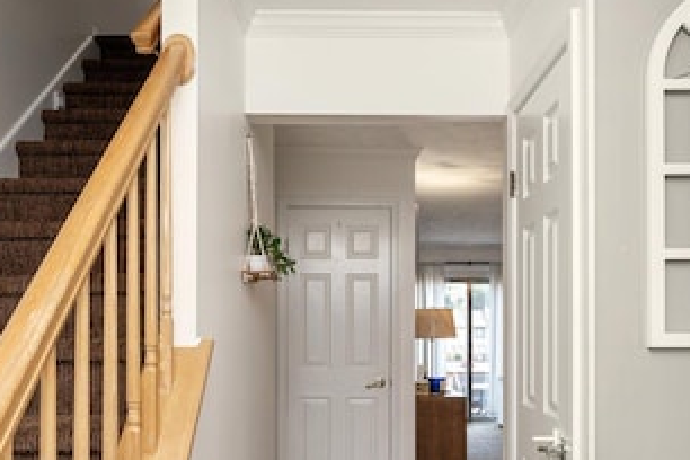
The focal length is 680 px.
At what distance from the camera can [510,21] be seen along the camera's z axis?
2.52m

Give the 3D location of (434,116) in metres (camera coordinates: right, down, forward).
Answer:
(0.33, -0.41, 2.61)

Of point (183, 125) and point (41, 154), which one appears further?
point (41, 154)

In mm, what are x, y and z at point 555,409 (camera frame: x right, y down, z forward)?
(587, 501, 1836)

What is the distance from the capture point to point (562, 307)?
1.81 m

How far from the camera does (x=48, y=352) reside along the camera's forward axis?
979mm

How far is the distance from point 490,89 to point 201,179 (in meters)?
1.26

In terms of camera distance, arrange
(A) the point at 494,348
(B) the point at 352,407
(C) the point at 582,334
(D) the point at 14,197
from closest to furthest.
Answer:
(C) the point at 582,334
(D) the point at 14,197
(B) the point at 352,407
(A) the point at 494,348

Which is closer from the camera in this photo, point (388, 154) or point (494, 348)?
point (388, 154)

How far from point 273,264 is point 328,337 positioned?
1737 millimetres

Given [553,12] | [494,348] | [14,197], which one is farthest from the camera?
[494,348]

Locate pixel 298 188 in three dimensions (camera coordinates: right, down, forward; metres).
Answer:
(-0.29, -0.24, 4.38)

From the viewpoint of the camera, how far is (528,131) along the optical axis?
229 centimetres

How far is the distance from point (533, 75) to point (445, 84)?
0.53 m

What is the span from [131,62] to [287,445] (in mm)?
2358

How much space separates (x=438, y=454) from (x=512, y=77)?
9.66 ft

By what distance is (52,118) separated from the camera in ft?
9.68

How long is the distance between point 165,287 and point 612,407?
1.09 meters

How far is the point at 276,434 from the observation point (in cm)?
389

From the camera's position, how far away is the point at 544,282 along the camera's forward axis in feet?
6.62

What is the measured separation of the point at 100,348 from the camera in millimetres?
1880

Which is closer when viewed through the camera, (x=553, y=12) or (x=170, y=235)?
(x=170, y=235)

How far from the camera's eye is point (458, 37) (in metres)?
2.64
